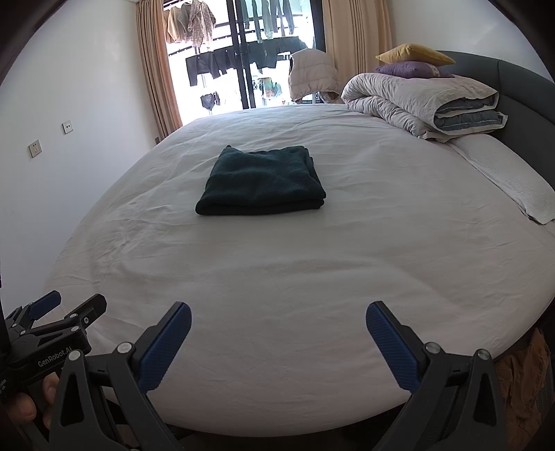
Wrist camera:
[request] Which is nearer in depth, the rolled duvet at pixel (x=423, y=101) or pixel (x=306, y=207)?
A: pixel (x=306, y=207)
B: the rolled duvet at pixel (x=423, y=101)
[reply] A
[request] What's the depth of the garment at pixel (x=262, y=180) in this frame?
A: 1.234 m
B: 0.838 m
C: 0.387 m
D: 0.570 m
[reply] C
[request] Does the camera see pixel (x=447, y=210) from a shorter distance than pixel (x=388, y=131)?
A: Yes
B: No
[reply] A
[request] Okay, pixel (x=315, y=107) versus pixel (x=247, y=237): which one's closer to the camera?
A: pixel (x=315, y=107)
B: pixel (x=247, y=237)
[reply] B
